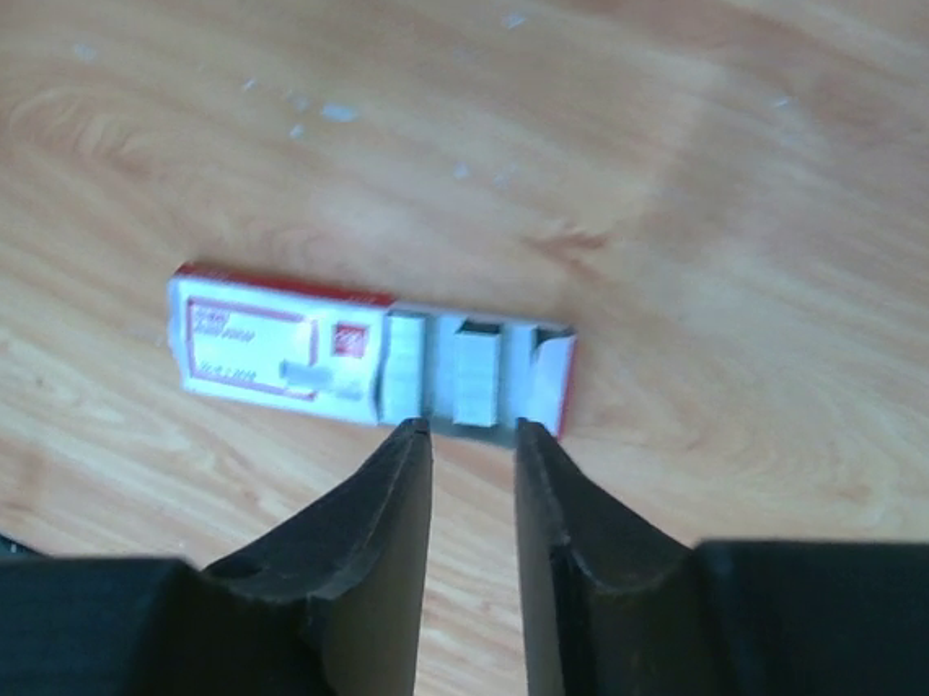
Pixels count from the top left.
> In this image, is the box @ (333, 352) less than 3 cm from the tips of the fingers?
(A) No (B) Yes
(A)
